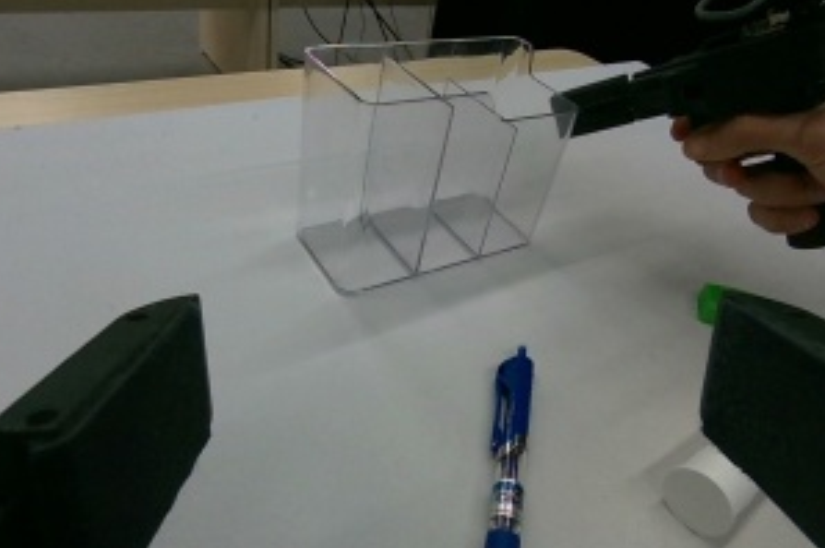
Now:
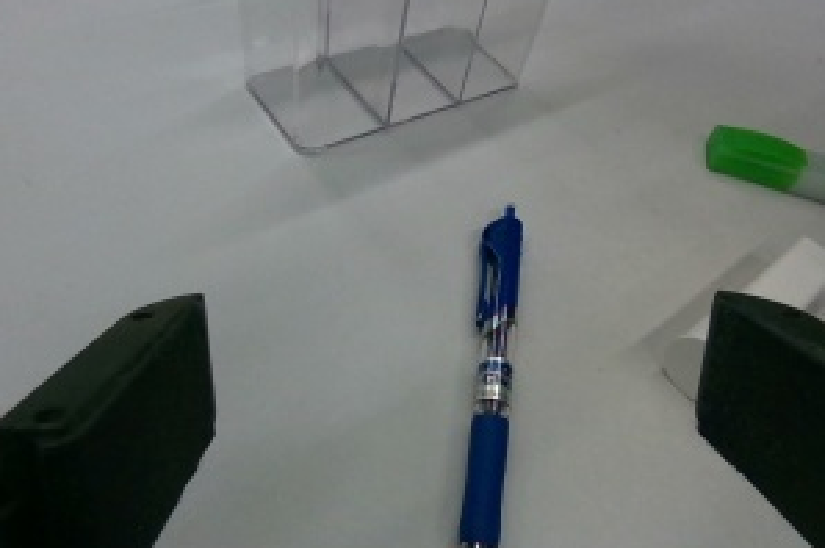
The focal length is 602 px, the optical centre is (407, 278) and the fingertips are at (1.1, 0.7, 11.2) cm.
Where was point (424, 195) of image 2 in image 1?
[447, 334]
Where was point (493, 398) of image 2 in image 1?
[506, 515]
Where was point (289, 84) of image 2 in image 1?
[334, 236]
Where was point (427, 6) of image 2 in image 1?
[453, 177]
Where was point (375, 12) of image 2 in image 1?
[411, 180]
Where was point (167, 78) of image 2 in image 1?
[231, 227]
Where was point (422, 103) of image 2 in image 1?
[447, 256]
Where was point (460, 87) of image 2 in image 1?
[480, 243]
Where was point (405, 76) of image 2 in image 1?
[433, 232]
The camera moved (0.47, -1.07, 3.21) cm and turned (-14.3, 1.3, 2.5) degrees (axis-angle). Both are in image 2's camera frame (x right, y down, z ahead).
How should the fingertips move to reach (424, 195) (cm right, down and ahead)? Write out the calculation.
Same point in image 1: (447, 334)
Lens distortion: small, but the parallax is too slight for a reliable depth
Depth ≈ 25.2 cm
Right of the camera = (x - centre x) · depth / focal length = (424 - 407) · 25.2 / 602 = 0.7 cm
Down from the camera = (y - centre y) · depth / focal length = (195 - 278) · 25.2 / 602 = -3.5 cm
Offset = (right, down, depth) - fingertips = (0.7, -3.5, 25.2) - (1.1, 0.7, 11.2) = (-0.4, -4.2, 14.0) cm
Is that point where the fingertips would close? no
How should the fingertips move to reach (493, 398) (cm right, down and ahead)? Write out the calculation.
Same point in image 1: (506, 515)
Lens distortion: small
Without the rotation = (506, 515) rotated by (14.3, -1.3, -2.5) degrees = (493, 350)
Shift in y = 350 - 398 = -48 px
Pixels from centre = 350 - 278 = 72 px
Depth = (focal length · move down - pixels from centre · move ahead) / shift = (602 · (-1.07) - 72 · 3.21) / (-48) = (-644.14 - 231.12) / (-48) = -875.26 / (-48) = 18.2 cm
Right of the camera = (x - centre x) · depth / focal length = (493 - 407) · 18.2 / 602 = 2.6 cm
Down from the camera = (y - centre y) · depth / focal length = (398 - 278) · 18.2 / 602 = 3.6 cm
Offset = (right, down, depth) - fingertips = (2.6, 3.6, 18.2) - (1.1, 0.7, 11.2) = (1.5, 2.9, 7.0) cm
Is that point where the fingertips would close? no
